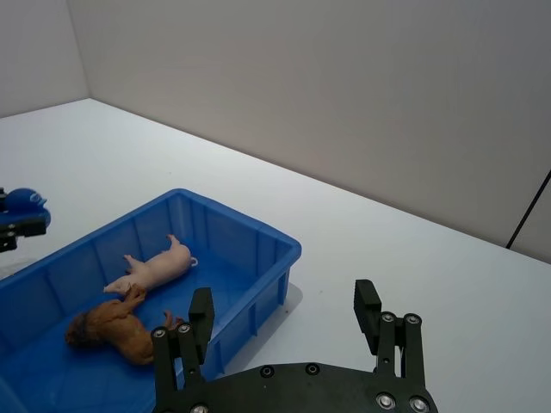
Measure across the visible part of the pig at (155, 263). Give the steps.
Actual span ≈ 9.1 cm
Endpoints: (104, 288), (188, 248)
Span in the image = √((188 - 104)² + (288 - 248)²) = 93 px
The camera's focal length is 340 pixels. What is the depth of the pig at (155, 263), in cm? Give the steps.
Distance from the camera = focal length · actual span / span in the image = 340 · 9.1 / 93 = 33.3 cm
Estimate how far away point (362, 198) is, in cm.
53.4
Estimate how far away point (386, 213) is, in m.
0.504
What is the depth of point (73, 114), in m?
0.765
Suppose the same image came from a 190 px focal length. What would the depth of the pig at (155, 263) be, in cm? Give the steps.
Distance from the camera = focal length · actual span / span in the image = 190 · 9.1 / 93 = 18.6 cm
